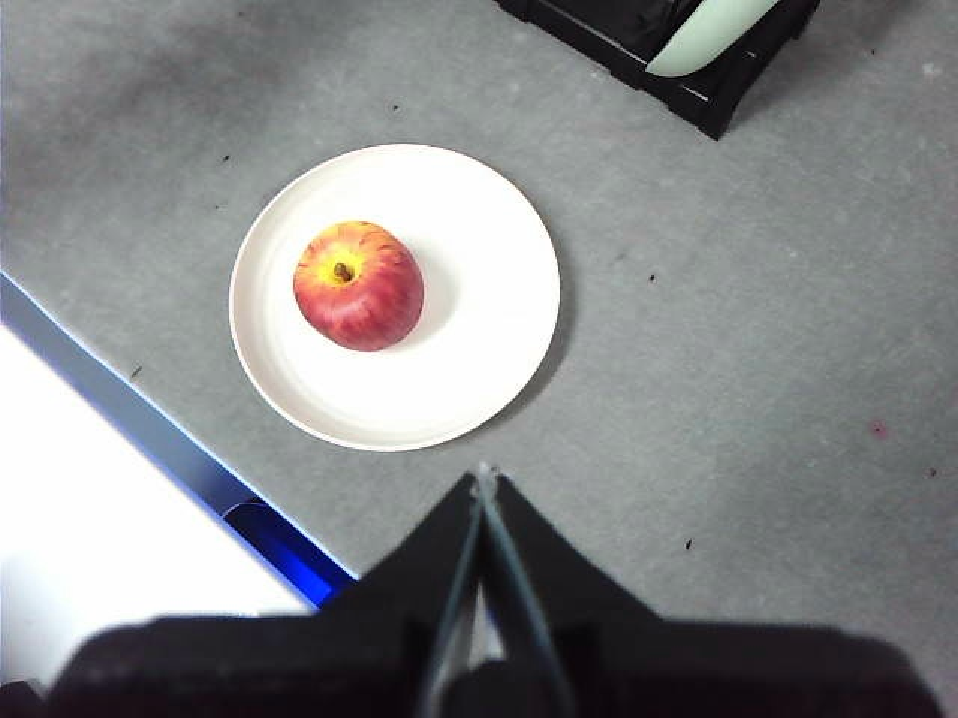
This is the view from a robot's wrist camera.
- What would you say the width of the plate is?
1: 0.097 m 2: 0.202 m 3: 0.422 m
- 2
- Where along the depth axis is the plate, counting from the camera?
1: 0.246 m 2: 0.408 m
- 2
- Set the gripper width for the apple: how wide is it?
1: 0.043 m 2: 0.026 m 3: 0.125 m 4: 0.074 m
- 4
